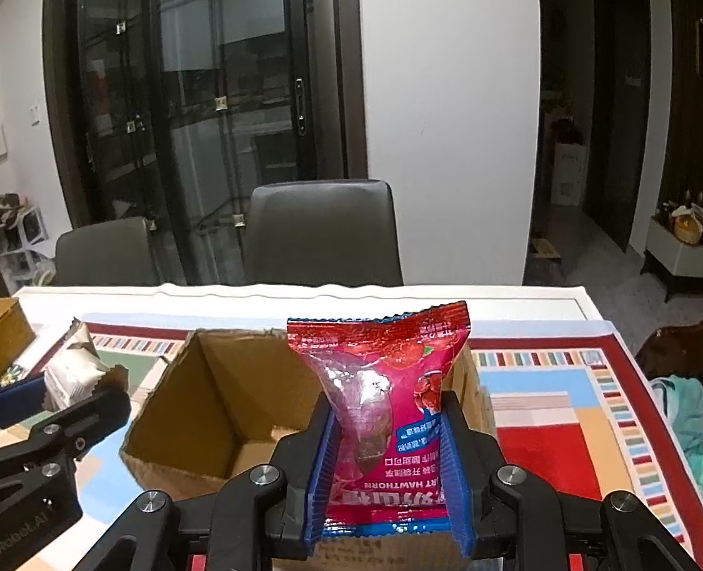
Prompt: How far does the spot at pixel (x=405, y=431) lie from the point of view of this shot in centimetres? Don't use digits.
Response: ten centimetres

Prompt: Depth of the spot at pixel (x=452, y=267) from the viewer in centimetres? Don't use digits.
Response: one hundred forty-four centimetres

Prompt: does the spot at pixel (x=259, y=130) sit closer to the lens than the spot at pixel (x=387, y=244) does
Response: no

Prompt: how far the spot at pixel (x=259, y=130) from the spot at pixel (x=442, y=516)
[centimetres] Don't use digits.
Response: one hundred fifty-two centimetres

